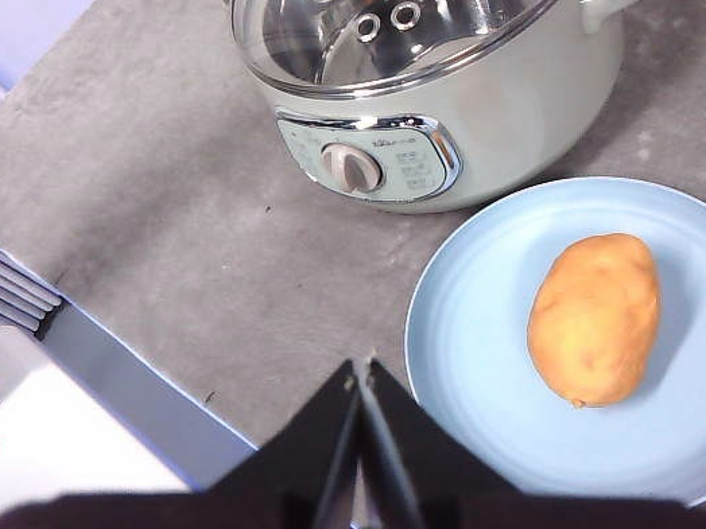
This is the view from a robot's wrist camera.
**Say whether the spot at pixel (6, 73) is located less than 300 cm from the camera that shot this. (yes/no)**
yes

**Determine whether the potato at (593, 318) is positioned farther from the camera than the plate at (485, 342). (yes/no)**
no

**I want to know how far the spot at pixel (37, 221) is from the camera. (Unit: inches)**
approx. 24.0 in

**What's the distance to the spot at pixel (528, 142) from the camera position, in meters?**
approx. 0.362 m

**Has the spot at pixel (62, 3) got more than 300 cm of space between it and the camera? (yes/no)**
no

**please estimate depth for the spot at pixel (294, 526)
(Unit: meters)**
approx. 0.062 m

